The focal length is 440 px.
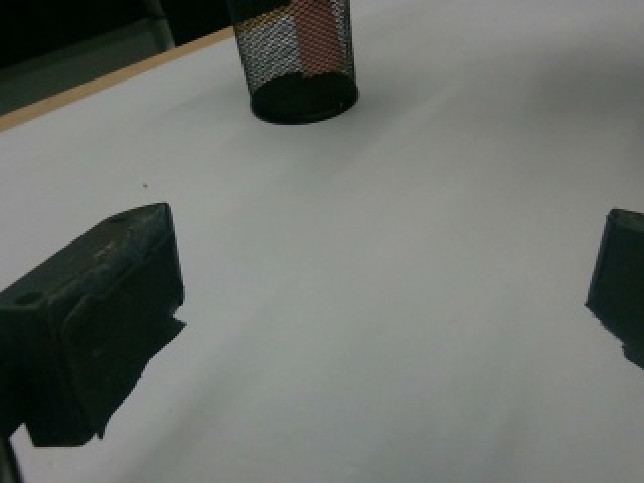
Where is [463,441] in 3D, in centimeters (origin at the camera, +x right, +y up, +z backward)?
(4.4, -6.2, -13.2)

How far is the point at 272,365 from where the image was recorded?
16.5cm

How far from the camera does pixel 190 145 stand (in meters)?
0.309

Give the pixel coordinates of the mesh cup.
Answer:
[298, 61]

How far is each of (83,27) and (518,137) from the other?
174.7 cm

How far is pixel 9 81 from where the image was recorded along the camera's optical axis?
145.6 centimetres

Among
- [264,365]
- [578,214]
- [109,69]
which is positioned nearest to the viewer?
[264,365]

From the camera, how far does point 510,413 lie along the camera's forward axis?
137 millimetres

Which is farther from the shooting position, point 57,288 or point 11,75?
point 11,75

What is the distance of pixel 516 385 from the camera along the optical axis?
0.143 meters

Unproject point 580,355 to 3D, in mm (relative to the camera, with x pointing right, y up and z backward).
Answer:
(92, -41, -148)

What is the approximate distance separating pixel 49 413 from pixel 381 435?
100 mm

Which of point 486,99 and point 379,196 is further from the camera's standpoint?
point 486,99

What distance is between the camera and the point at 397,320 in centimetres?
17.2

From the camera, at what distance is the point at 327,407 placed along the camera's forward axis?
0.148 meters

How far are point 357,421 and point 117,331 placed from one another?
94mm

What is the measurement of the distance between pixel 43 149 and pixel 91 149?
0.129ft

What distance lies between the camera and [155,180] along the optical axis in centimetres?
28.0
